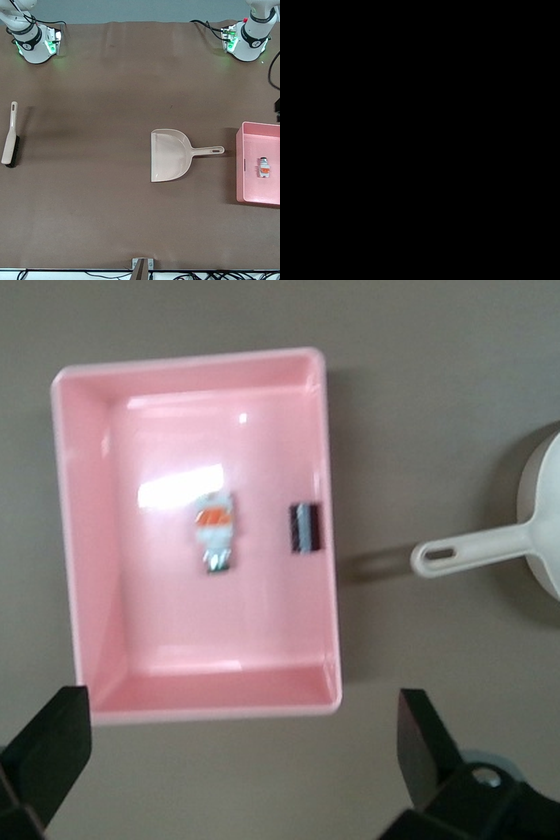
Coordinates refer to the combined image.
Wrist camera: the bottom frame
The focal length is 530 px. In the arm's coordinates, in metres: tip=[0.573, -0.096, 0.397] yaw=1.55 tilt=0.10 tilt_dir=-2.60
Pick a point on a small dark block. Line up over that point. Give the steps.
Small dark block: at (306, 528)
Going straight down, the gripper lands at: (287, 576)
Gap right in the picture ≈ 0.021 m
Gap up in the picture ≈ 0.051 m
Picture right, in the arm's axes = (cos(yaw), sin(yaw)) = (cos(1.55), sin(1.55)) = (0.021, 1.000)
Picture up, in the arm's axes = (-sin(yaw), cos(yaw)) = (-1.000, 0.021)
Move = gap right · picture right + gap up · picture up = 0.021 · (0.021, 1.000) + 0.051 · (-1.000, 0.021) = (-0.051, 0.022) m
New position = tip + move = (0.573, -0.096) + (-0.051, 0.022) = (0.522, -0.074) m
Distance to move = √((-0.051)² + 0.022²) = 0.056 m
Lined up before the move (within 0.02 m)? 0.056 ≥ 0.02, so no
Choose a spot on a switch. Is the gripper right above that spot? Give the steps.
Switch: at (215, 535)
Going straight down, the gripper lands at: (287, 576)
Gap right in the picture ≈ -0.076 m
Gap up in the picture ≈ 0.046 m
Picture right, in the arm's axes = (cos(yaw), sin(yaw)) = (cos(1.55), sin(1.55)) = (0.021, 1.000)
Picture up, in the arm's axes = (-sin(yaw), cos(yaw)) = (-1.000, 0.021)
Move = gap right · picture right + gap up · picture up = -0.076 · (0.021, 1.000) + 0.046 · (-1.000, 0.021) = (-0.048, -0.075) m
New position = tip + move = (0.573, -0.096) + (-0.048, -0.075) = (0.525, -0.171) m
Distance to move = √((-0.048)² + (-0.075)²) = 0.089 m
Lined up (within 0.02 m)? 0.089 ≥ 0.02, so no
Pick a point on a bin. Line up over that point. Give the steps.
Bin: at (97, 597)
Going straight down, the gripper lands at: (287, 576)
Gap right in the picture ≈ -0.187 m
Gap up in the picture ≈ -0.012 m
Picture right, in the arm's axes = (cos(yaw), sin(yaw)) = (cos(1.55), sin(1.55)) = (0.021, 1.000)
Picture up, in the arm's axes = (-sin(yaw), cos(yaw)) = (-1.000, 0.021)
Move = gap right · picture right + gap up · picture up = -0.187 · (0.021, 1.000) + (-0.012) · (-1.000, 0.021) = (0.008, -0.187) m
New position = tip + move = (0.573, -0.096) + (0.008, -0.187) = (0.581, -0.283) m
Distance to move = √(0.008² + (-0.187)²) = 0.187 m
Lined up before the move (within 0.02 m)? 0.187 ≥ 0.02, so no
